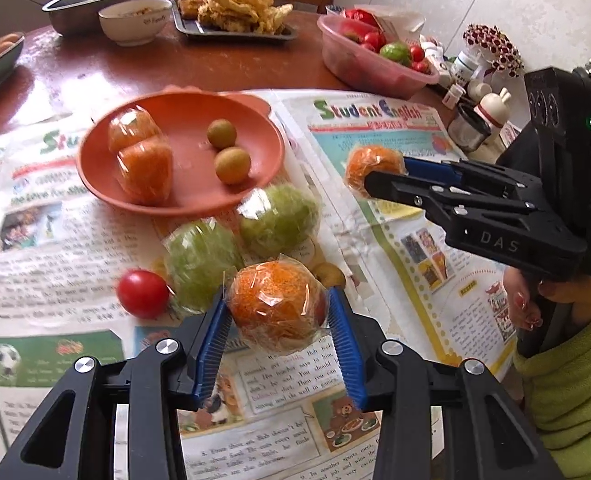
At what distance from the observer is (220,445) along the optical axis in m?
0.120

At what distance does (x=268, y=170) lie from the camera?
0.651 feet

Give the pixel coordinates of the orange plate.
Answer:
[186,204]

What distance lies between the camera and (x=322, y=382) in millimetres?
155

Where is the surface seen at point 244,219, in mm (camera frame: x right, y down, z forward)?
(-30, -12, 165)

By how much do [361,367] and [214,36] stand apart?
0.450 m

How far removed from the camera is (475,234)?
118mm

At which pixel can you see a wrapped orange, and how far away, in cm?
(278,310), 9.8 cm

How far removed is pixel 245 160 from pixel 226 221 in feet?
0.160

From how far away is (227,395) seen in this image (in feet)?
0.448

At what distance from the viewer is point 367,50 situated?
28.9 cm

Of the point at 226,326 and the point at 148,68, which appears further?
the point at 148,68

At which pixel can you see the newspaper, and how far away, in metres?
[48, 254], 0.134 metres

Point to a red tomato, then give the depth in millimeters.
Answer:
(142, 294), 128 millimeters

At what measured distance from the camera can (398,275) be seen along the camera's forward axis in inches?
8.42

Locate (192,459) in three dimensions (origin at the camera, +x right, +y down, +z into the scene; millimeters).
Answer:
(-52, 118, 110)

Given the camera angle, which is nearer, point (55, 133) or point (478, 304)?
point (55, 133)

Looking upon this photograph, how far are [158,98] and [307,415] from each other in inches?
10.52

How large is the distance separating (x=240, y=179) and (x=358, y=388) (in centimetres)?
16.2

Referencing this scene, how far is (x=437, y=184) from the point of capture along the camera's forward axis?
15.3 cm

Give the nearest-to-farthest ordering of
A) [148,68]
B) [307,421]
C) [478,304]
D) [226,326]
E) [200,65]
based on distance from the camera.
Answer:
1. [226,326]
2. [307,421]
3. [478,304]
4. [148,68]
5. [200,65]
